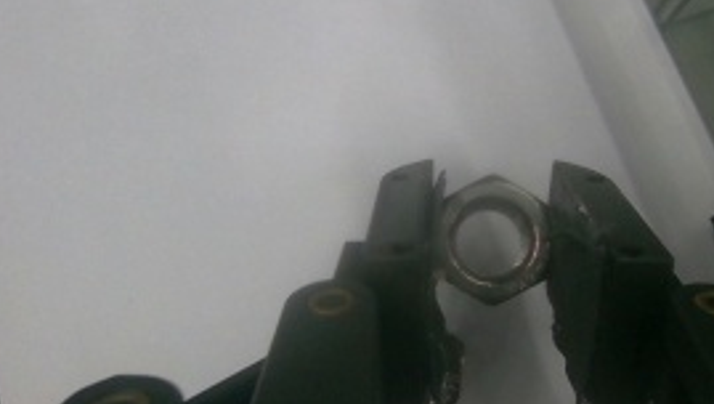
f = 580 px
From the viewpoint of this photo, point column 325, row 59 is 139 millimetres away.
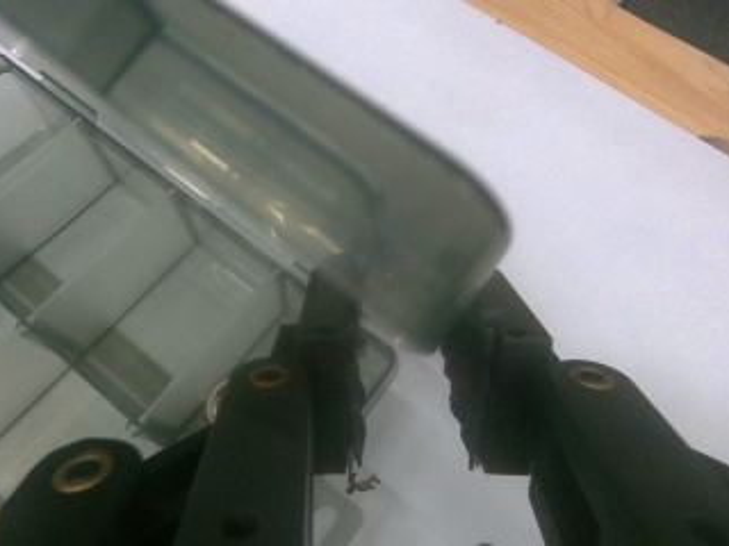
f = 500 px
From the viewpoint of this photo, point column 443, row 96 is 257 millimetres away.
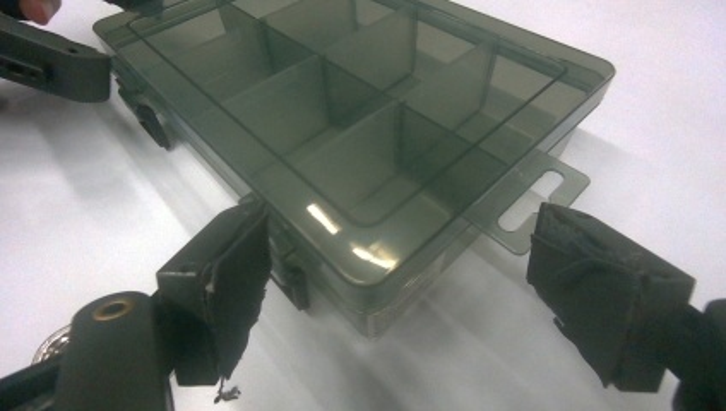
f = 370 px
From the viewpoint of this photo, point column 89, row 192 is 179 millimetres away.
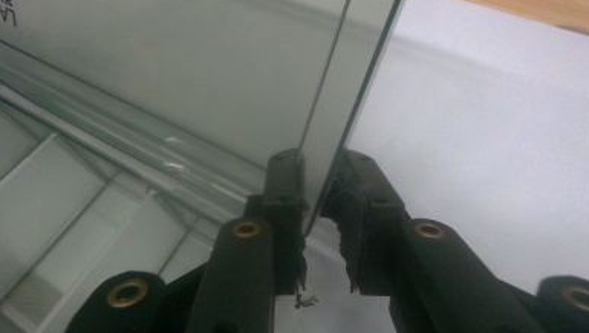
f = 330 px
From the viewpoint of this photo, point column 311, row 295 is 131 millimetres away.
